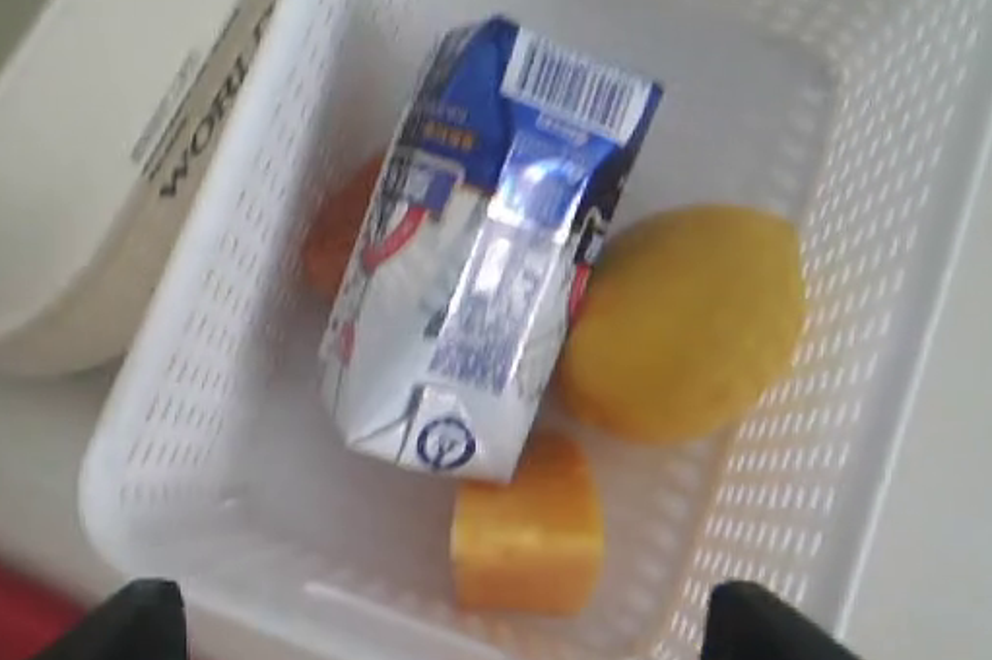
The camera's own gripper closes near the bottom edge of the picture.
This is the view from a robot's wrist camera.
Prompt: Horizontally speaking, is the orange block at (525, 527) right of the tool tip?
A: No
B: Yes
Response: B

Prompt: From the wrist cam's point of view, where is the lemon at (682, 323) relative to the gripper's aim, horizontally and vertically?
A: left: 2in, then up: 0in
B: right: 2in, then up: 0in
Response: B

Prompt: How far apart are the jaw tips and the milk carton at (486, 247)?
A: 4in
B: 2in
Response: A

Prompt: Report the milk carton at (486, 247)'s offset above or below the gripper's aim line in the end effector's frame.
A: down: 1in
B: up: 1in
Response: B

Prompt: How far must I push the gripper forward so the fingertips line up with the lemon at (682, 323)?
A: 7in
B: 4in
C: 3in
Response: B

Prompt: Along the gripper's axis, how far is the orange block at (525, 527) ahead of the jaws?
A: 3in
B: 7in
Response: A

